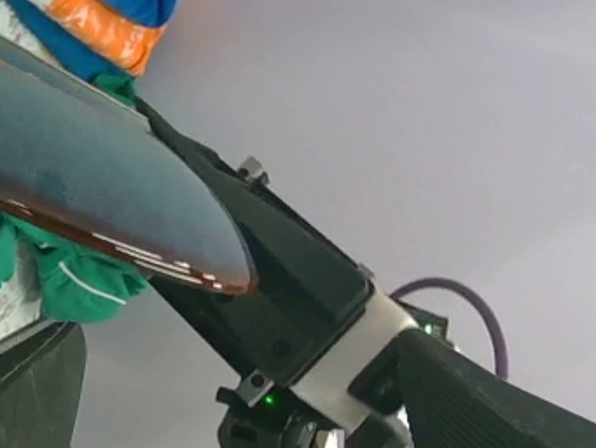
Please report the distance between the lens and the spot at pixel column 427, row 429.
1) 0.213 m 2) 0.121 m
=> 2) 0.121 m
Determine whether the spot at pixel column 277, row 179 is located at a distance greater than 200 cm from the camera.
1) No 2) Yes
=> 1) No
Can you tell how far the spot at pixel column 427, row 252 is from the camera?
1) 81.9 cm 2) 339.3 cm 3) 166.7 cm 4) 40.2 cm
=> 1) 81.9 cm
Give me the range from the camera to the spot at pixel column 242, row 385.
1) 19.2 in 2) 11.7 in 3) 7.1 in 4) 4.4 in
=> 2) 11.7 in
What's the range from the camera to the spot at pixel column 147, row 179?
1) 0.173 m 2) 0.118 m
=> 1) 0.173 m
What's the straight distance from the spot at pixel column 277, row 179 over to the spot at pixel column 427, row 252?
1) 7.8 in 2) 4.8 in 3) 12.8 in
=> 1) 7.8 in
